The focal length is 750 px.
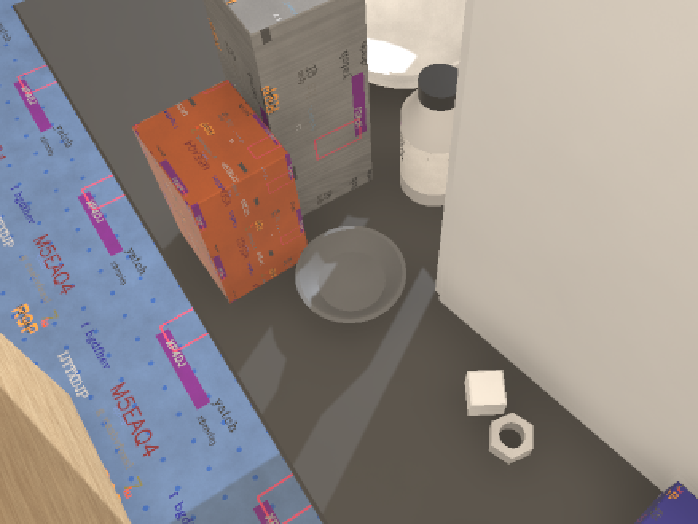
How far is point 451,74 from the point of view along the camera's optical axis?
1.582 feet

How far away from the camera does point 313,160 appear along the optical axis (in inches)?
20.29

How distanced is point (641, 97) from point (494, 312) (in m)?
0.228

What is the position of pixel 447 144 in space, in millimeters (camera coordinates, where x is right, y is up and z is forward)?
(66, 79, 497)

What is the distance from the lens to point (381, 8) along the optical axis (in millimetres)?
658

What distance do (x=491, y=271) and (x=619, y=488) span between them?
160 millimetres

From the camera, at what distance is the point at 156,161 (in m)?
0.443

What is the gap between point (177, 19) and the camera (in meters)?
0.672

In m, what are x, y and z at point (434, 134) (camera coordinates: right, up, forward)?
(0.057, 0.085, 0.493)

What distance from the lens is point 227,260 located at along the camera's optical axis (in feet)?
1.596

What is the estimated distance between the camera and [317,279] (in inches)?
20.91

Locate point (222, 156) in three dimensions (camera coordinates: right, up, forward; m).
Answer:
(-0.074, 0.062, 0.442)

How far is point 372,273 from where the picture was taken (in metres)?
0.532

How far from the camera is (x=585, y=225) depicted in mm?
332

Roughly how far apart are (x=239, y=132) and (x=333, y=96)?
2.64 inches
